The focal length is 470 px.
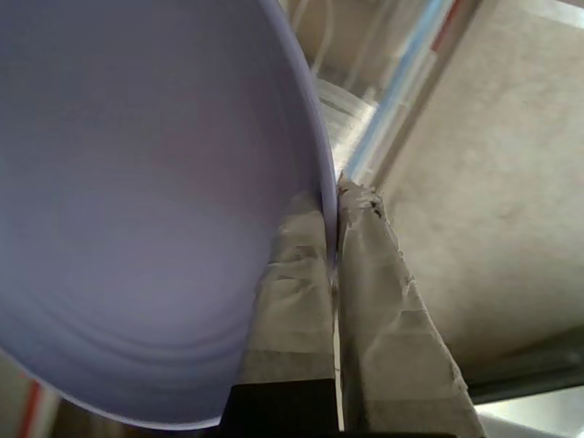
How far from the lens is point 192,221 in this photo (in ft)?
0.594

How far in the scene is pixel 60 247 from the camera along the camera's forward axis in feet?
0.668

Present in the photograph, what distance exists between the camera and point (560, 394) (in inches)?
17.50

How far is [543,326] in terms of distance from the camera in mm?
645

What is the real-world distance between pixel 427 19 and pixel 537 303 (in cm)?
47.6

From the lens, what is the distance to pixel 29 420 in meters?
0.281

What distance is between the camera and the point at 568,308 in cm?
62.6

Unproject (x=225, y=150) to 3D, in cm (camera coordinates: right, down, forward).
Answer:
(-2.3, -2.4, 16.2)

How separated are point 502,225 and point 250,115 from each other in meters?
0.569

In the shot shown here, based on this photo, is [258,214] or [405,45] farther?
[405,45]

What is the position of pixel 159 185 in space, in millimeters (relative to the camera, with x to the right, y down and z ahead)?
(-52, -13, 181)

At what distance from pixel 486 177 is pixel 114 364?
1.837ft

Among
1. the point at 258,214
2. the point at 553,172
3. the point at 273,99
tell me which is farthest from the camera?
the point at 553,172

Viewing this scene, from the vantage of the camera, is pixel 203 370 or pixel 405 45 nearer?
pixel 203 370

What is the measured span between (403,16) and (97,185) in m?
0.249

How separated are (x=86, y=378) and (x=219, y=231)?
85 mm

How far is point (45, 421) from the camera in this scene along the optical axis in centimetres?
28.6

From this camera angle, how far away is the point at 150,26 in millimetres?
154

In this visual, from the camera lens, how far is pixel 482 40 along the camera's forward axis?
1.931 feet

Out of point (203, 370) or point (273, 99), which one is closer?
point (273, 99)

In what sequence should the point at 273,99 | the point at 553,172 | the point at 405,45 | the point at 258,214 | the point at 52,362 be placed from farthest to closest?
the point at 553,172, the point at 405,45, the point at 52,362, the point at 258,214, the point at 273,99

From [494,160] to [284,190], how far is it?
1.775 ft

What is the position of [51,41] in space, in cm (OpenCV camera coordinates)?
(-9.0, -6.7, 17.3)
